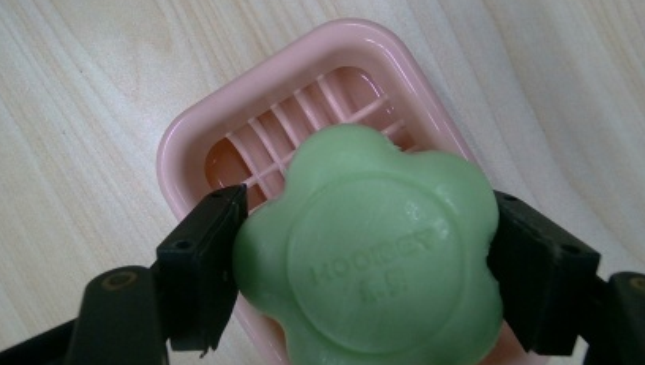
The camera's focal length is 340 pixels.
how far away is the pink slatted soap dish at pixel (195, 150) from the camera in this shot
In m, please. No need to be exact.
0.11 meters
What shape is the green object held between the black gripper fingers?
A rounded flower shape
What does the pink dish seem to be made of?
Plastic
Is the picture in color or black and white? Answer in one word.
Color
